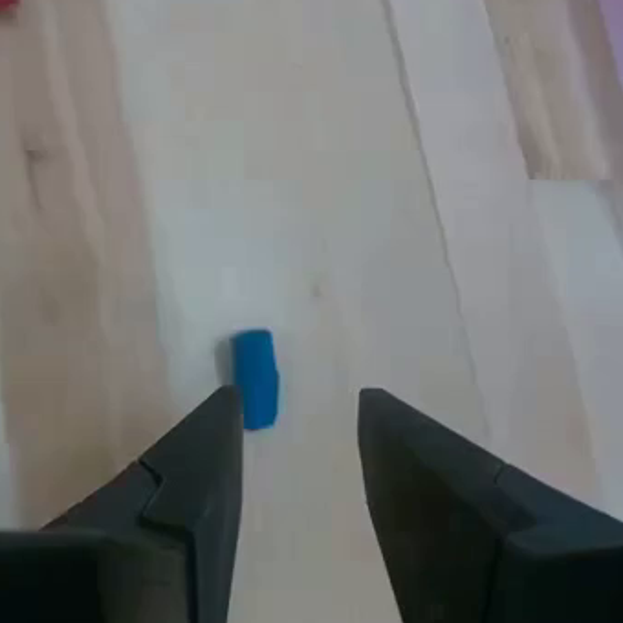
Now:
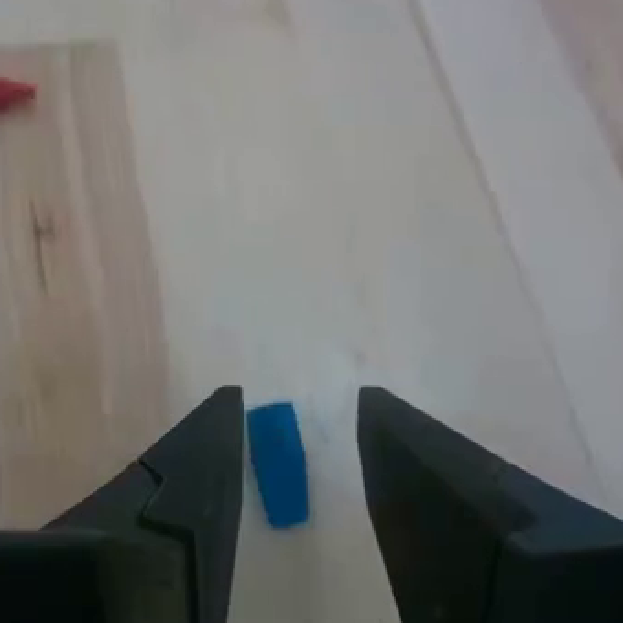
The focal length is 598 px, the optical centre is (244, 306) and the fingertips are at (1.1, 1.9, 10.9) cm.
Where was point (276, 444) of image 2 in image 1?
[255, 364]
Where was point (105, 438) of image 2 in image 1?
[105, 356]
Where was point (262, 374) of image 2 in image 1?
[239, 301]
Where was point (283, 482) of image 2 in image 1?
[260, 396]
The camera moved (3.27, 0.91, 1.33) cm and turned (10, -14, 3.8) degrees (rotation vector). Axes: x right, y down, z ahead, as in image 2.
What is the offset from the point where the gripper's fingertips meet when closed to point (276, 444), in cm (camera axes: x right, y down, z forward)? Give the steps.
Match in image 1: (255, 364)
Lens distortion: small
Without the rotation = (255, 364) rotated by (-10, 14, -3.8) degrees = (416, 471)
Disparity in x = 416 - 276 = 140 px
Pixels from centre = 416 - 244 = 172 px
Depth = (focal length × move right - pixels from centre × move ahead) / disparity = (598 × 3.27 - 172 × 1.33) / 140 = (1955.46 - 228.76) / 140 = 1726.7 / 140 = 12.3 cm
Right of the camera = (x - centre x) × depth / focal length = (276 - 244) × 12.3 / 598 = 0.7 cm
Down from the camera = (y - centre y) × depth / focal length = (444 - 306) × 12.3 / 598 = 2.8 cm
Offset = (right, down, depth) - fingertips = (0.7, 2.8, 12.3) - (1.1, 1.9, 10.9) = (-0.4, 0.9, 1.4) cm
Between the fingers? maybe
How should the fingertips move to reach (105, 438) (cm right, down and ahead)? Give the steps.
Match in image 1: (105, 356)
Lens distortion: small
Without the rotation = (105, 356) rotated by (-10, 14, -3.8) degrees = (259, 466)
Disparity in x = 259 - 105 = 154 px
Pixels from centre = 259 - 244 = 15 px
Depth = (focal length × move right - pixels from centre × move ahead) / disparity = (598 × 3.27 - 15 × 1.33) / 154 = (1955.46 - 19.95) / 154 = 1935.51 / 154 = 12.6 cm
Right of the camera = (x - centre x) × depth / focal length = (105 - 244) × 12.6 / 598 = -2.9 cm
Down from the camera = (y - centre y) × depth / focal length = (438 - 306) × 12.6 / 598 = 2.8 cm
Offset = (right, down, depth) - fingertips = (-2.9, 2.8, 12.6) - (1.1, 1.9, 10.9) = (-4.0, 0.9, 1.7) cm
Between the fingers? maybe
